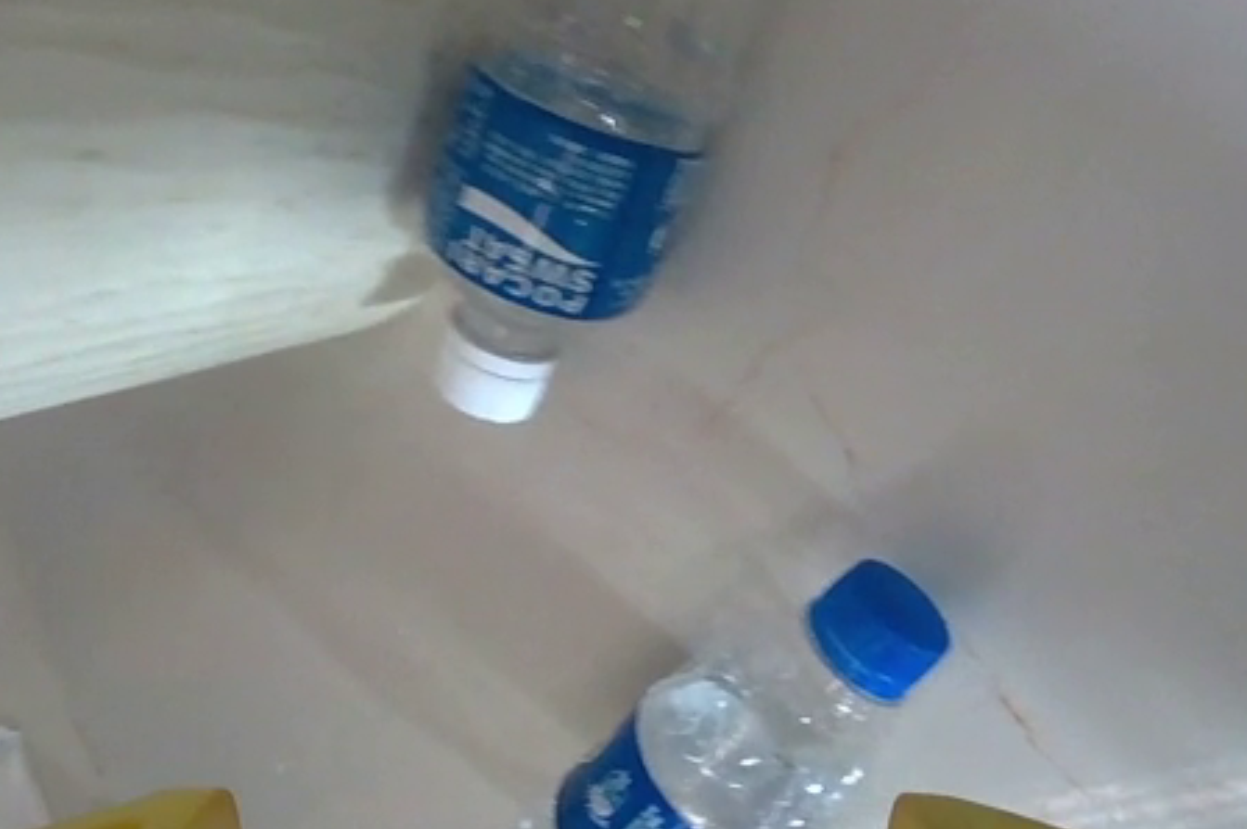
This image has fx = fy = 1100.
If you set the bottle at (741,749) next to the blue cap at (878,630) on a table, which would be smaller? The blue cap
Horizontally speaking, does the blue cap at (878,630) need to move left or right to be in the middle of the image? Left
Please state how far the bottle at (741,749) has to travel left/right, up/down and forward/back, in directions relative to the camera, to get to the blue cap at (878,630). (in cm) Right by 2.9 centimetres; up by 3.1 centimetres; back by 1.3 centimetres
